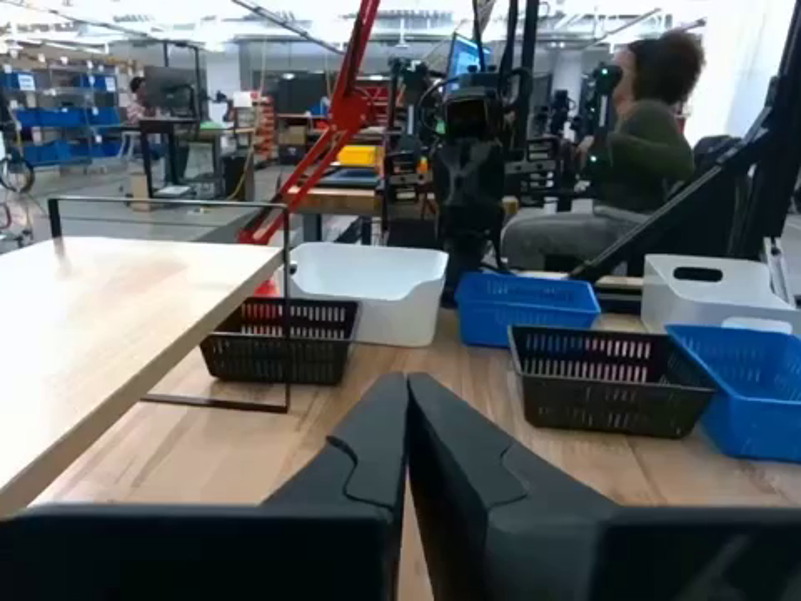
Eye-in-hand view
Lining my fingers up with the blue basket at column 796, row 411 takes a sideways move of 30.4 centimeters to the right.
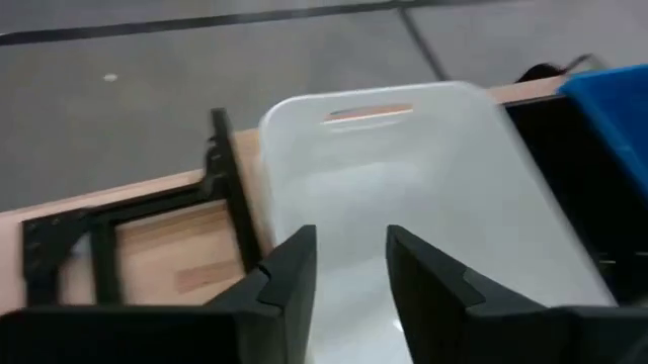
Lining my fingers up with the blue basket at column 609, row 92 takes a sideways move of 26.4 centimeters to the right.
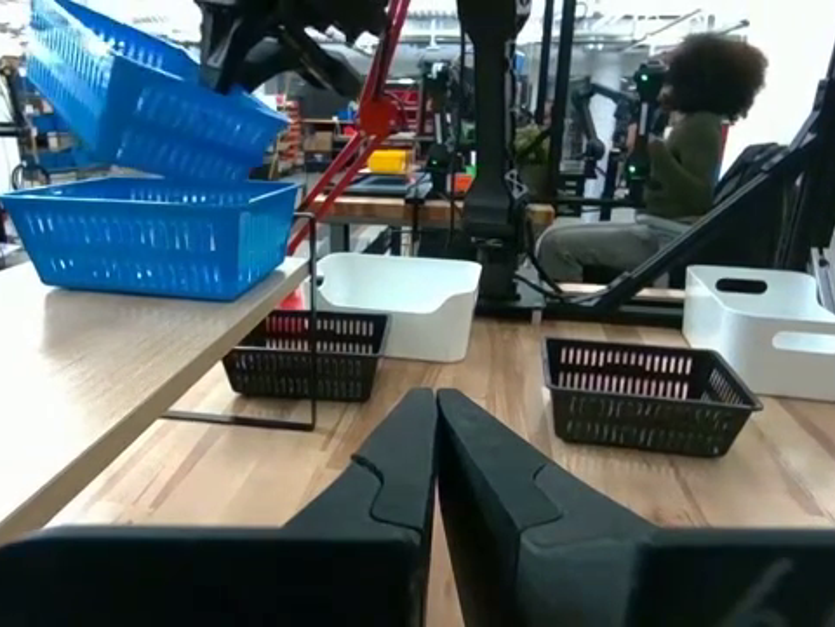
Lining my fingers up with the black bin at column 656, row 399 takes a sideways move of 19.0 centimeters to the right.
